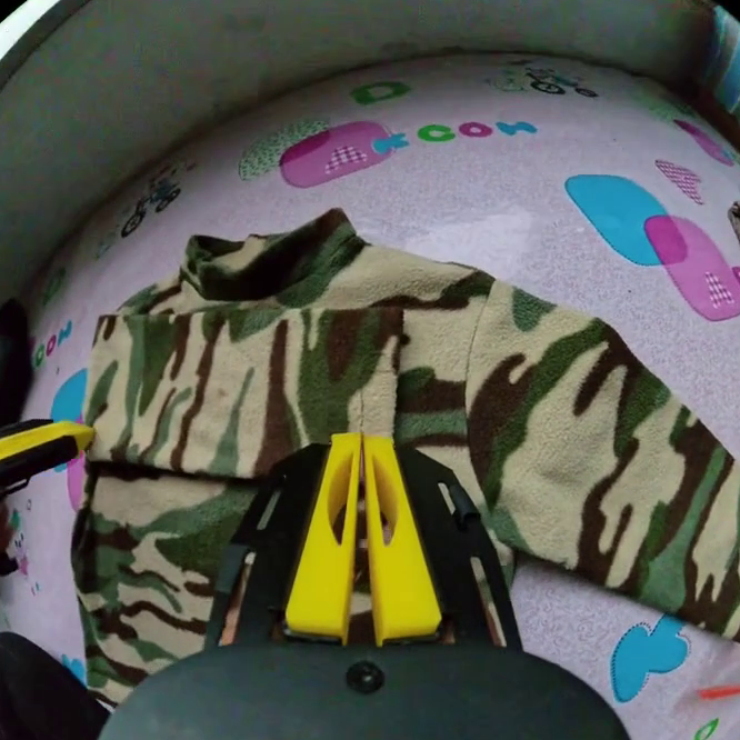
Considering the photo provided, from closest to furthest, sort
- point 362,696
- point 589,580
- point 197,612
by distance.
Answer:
1. point 362,696
2. point 589,580
3. point 197,612

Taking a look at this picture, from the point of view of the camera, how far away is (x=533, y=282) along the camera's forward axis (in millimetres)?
210

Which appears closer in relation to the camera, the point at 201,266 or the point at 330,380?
the point at 330,380

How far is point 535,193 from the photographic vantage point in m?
0.24

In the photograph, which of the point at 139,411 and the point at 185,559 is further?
the point at 139,411

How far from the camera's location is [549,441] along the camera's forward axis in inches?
6.12

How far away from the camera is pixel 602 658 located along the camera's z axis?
0.361ft

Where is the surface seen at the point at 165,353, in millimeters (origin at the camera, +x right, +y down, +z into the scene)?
(-181, -21, 244)

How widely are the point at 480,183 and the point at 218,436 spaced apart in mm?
308

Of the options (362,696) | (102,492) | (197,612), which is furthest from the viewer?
(102,492)

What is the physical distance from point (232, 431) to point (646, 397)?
0.29m

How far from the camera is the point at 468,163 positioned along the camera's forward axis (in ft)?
0.88

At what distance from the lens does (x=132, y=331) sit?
257 millimetres

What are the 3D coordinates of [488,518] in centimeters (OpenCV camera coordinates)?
(6.6, 7.9, 15.1)

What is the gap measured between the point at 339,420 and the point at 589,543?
17.2 cm

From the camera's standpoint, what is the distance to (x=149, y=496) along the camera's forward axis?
20.8 cm

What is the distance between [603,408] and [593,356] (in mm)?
32

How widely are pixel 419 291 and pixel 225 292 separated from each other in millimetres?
155

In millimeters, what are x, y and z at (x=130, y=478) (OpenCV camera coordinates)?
(-216, 86, 217)

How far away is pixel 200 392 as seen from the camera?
0.22 m

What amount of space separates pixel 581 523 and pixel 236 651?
185 mm

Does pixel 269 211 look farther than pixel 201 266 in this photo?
Yes

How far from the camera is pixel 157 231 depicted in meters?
0.34
